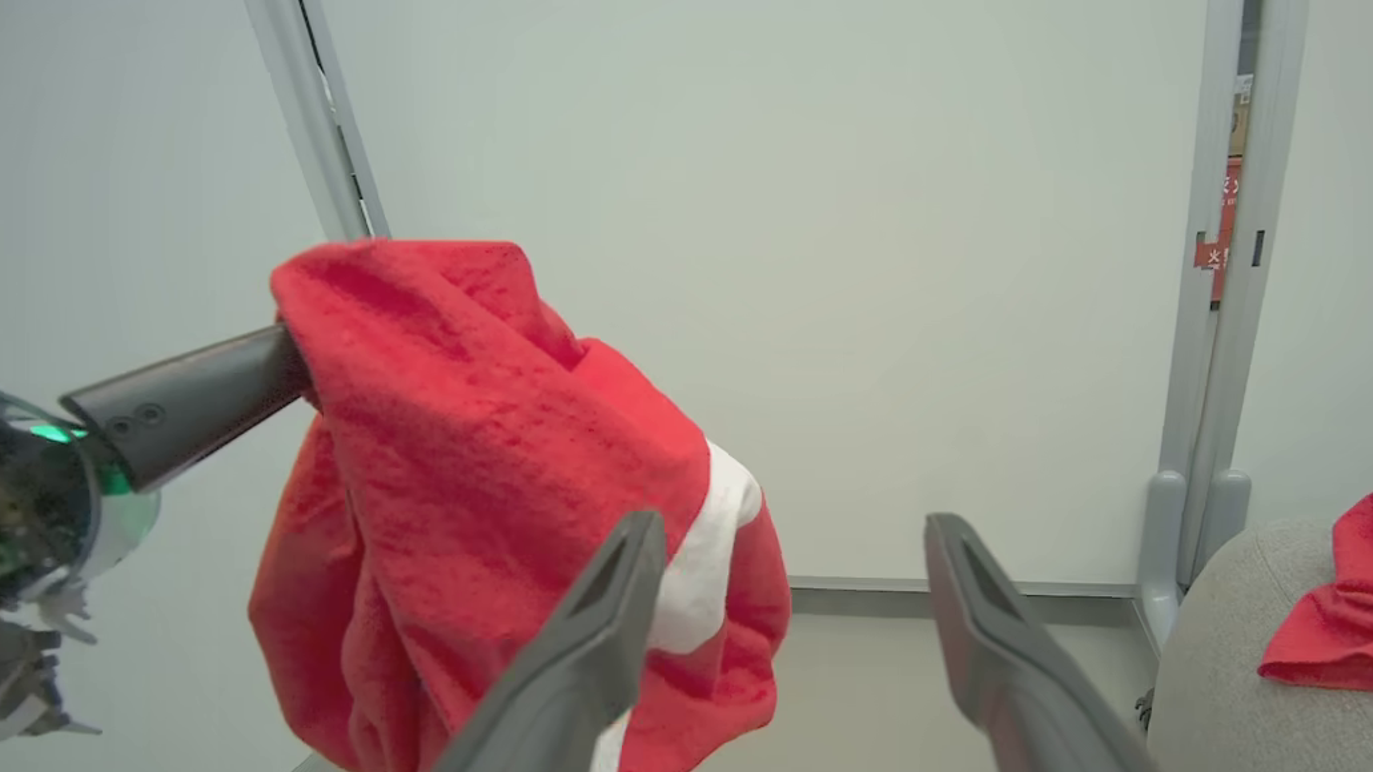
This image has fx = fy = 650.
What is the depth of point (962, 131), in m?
0.661
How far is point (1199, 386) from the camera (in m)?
0.709
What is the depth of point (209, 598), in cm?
62.0
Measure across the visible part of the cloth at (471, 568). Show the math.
Real span ≈ 14.2 cm
Endpoints: (326, 757), (630, 364)
Span in pixels = √((630 − 326)² + (757 − 364)²) = 497 px
